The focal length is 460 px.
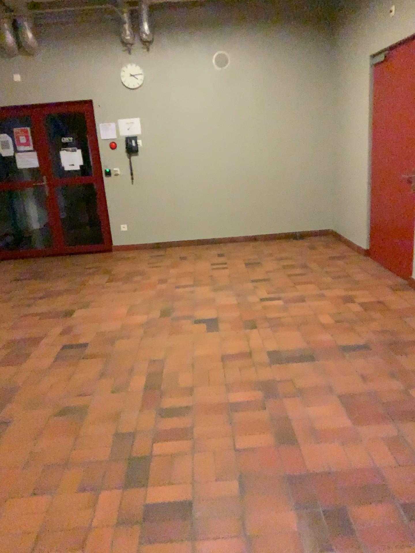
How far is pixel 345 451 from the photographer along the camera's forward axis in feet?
6.98

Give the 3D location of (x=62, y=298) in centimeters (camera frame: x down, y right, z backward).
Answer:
(28, -147, -466)

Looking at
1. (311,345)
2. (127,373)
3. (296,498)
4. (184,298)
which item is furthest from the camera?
(184,298)

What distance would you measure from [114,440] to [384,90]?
4.16 meters

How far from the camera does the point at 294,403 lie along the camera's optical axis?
8.32ft

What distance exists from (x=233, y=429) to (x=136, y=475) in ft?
1.79

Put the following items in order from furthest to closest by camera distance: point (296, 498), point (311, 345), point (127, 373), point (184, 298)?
point (184, 298), point (311, 345), point (127, 373), point (296, 498)

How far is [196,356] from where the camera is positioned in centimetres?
321

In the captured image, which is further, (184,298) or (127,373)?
(184,298)

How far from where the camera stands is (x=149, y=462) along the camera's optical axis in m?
2.15

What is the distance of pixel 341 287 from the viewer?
4.37 meters

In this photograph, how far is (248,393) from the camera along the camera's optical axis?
2682 millimetres

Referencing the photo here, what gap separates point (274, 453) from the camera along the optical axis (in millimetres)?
2143

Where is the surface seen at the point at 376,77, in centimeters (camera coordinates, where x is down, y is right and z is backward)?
(-199, 175, -472)

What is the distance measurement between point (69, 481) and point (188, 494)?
0.56m

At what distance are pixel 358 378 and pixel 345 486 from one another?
937 millimetres

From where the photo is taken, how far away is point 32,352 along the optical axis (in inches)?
136

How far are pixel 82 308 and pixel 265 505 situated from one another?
2.91m

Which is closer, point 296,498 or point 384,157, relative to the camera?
point 296,498

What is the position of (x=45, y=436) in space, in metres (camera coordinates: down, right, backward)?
(0.88, -0.85, -2.41)

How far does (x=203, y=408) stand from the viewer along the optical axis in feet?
8.42

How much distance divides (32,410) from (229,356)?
129cm

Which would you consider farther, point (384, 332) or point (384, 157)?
point (384, 157)
